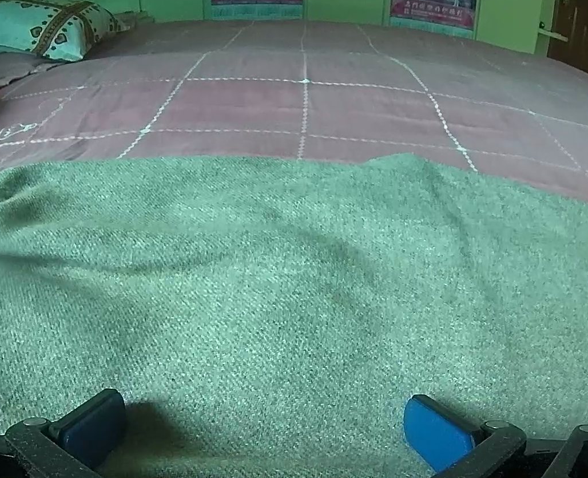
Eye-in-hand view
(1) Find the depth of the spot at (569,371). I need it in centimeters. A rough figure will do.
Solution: 16
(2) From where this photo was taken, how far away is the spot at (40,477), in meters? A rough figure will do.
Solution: 0.06
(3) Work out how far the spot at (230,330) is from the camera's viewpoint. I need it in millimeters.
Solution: 169
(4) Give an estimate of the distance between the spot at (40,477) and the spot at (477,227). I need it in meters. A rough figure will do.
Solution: 0.25
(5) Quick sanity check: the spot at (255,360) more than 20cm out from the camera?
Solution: no
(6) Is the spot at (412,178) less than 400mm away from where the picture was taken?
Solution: yes
